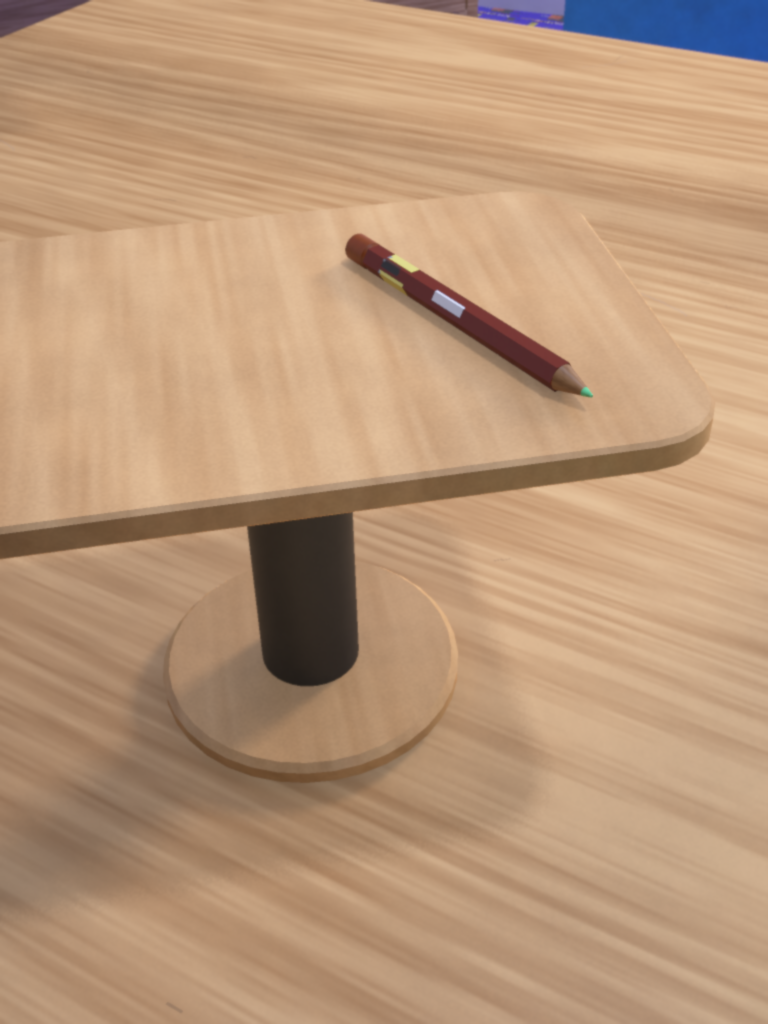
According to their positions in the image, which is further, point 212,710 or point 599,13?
point 599,13

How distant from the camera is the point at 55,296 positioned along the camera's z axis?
0.292 meters

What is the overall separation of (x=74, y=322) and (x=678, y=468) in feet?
0.762

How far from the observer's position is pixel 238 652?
348 mm

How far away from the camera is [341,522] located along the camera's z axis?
12.05 inches

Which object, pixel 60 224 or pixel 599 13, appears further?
pixel 599 13

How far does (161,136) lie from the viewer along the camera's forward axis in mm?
673

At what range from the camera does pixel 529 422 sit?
247mm

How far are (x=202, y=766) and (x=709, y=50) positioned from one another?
174.5 cm

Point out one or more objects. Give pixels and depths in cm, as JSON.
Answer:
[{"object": "pencil", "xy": [467, 317], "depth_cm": 27.0}]

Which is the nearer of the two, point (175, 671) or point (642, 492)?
point (175, 671)

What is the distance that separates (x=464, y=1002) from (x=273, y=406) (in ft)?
0.470

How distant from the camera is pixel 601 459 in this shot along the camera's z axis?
0.789 feet

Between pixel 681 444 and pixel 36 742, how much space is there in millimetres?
200

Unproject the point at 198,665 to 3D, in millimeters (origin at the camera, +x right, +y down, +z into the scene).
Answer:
(-54, 45, 344)

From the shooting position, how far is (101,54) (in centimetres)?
78.4

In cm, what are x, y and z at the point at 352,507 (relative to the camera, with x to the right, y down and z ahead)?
(-0.6, -0.1, 23.6)

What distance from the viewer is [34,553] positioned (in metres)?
0.228
